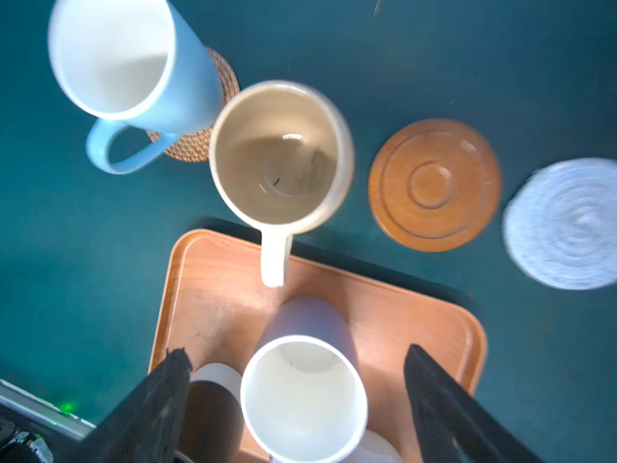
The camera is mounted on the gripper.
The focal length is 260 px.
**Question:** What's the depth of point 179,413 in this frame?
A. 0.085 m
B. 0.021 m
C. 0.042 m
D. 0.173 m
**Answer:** A.

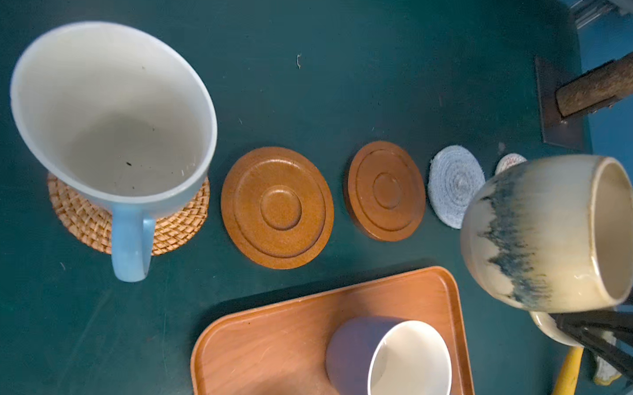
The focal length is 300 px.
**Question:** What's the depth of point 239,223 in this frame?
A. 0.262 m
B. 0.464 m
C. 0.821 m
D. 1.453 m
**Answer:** A.

